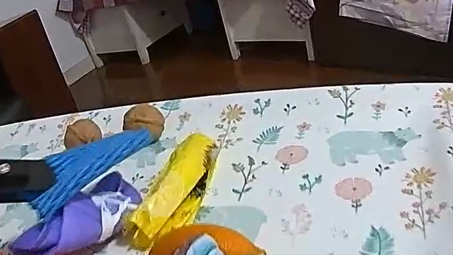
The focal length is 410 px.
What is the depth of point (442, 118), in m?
0.259
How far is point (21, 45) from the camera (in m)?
1.027
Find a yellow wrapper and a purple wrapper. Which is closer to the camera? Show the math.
Yellow wrapper: at (174, 194), depth ≈ 25.5 cm
Purple wrapper: at (82, 223), depth ≈ 22.8 cm
Comparison: 22.8 < 25.5
Closer: purple wrapper
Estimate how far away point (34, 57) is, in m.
1.077
